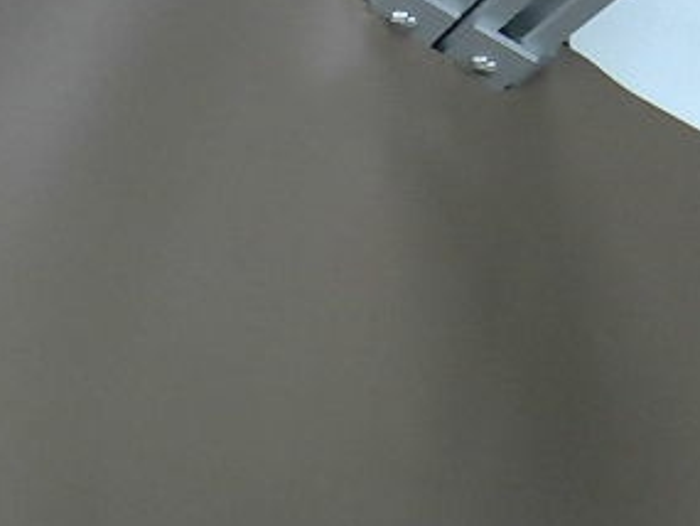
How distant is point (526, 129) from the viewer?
0.40m

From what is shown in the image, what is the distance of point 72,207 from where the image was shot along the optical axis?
31.3cm

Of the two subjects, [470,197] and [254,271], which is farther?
[470,197]

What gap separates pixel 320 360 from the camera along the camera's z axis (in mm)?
324

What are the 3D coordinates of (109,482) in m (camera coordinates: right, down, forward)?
(-0.062, 0.057, 0.289)

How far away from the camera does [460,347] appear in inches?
13.84

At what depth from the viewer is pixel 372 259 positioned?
34.4cm

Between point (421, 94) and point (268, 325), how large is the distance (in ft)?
0.34

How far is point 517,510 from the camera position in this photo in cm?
34.1

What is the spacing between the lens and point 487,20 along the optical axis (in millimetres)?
378

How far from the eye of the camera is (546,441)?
1.172ft

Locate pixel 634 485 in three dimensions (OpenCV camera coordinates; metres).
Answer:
(0.089, 0.070, 0.366)

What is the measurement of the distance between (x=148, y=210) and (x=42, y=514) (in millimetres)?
90

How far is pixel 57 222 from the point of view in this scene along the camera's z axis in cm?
31.0

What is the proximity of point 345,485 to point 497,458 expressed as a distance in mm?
54

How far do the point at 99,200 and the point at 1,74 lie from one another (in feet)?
0.15

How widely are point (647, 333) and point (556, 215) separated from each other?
0.05 meters

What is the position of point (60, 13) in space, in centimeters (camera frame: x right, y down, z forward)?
(-8.5, -7.4, 33.4)

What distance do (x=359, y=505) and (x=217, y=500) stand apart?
0.04 meters
